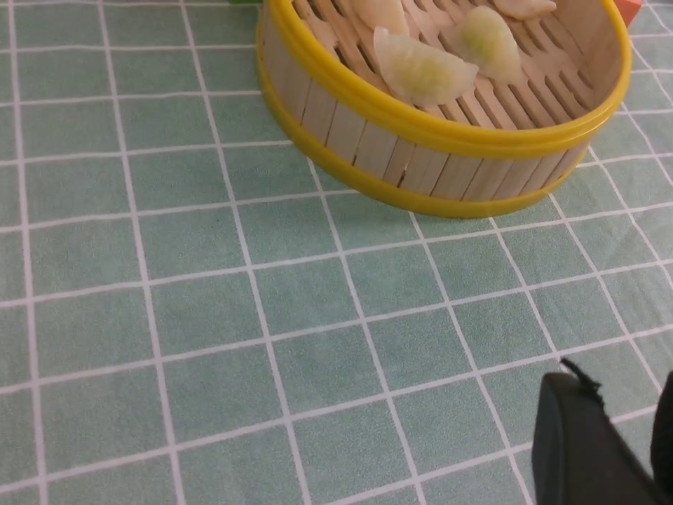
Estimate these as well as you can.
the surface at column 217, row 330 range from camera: 292 mm
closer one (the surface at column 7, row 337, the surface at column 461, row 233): The surface at column 7, row 337
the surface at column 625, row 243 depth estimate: 378 mm
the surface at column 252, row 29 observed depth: 408 mm
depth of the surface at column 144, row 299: 293 mm
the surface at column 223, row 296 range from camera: 302 mm
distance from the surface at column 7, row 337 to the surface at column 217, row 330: 84 mm
